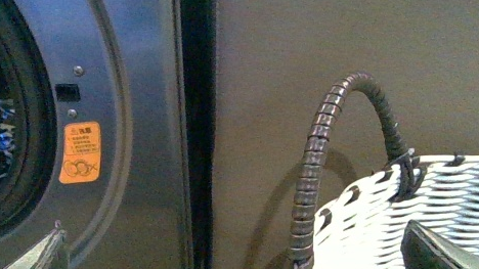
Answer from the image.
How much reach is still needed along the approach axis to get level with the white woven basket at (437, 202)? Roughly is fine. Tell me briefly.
183 mm or so.
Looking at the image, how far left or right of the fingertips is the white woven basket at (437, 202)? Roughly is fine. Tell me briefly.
189 mm right, approximately.
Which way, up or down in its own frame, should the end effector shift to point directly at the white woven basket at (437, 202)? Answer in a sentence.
It's down in the gripper's frame.
